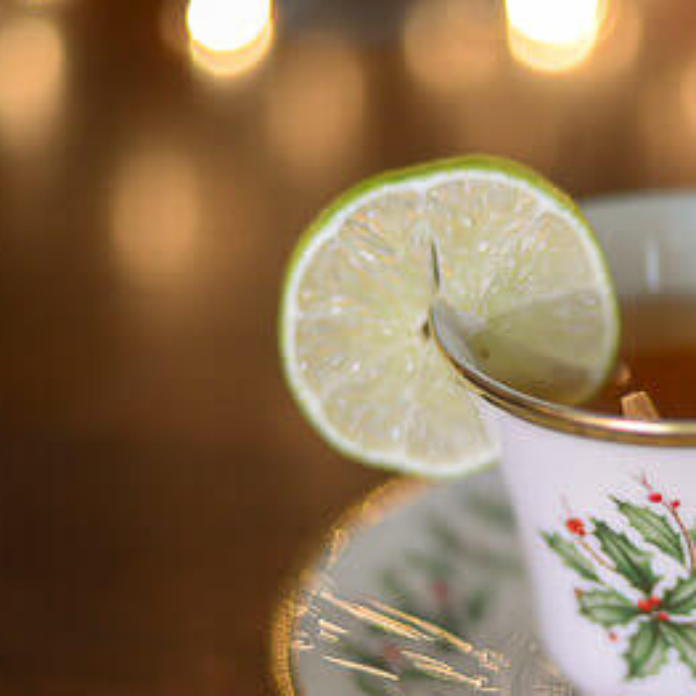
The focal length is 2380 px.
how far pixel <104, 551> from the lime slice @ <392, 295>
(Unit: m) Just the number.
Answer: 0.092
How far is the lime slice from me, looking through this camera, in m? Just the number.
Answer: 0.422
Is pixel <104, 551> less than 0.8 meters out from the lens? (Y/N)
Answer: Y
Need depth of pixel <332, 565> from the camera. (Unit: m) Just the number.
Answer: 0.432
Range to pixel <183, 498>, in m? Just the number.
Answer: 0.488
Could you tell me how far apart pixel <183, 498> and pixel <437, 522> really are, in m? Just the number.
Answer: 0.065
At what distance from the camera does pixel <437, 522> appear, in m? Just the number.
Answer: 0.454
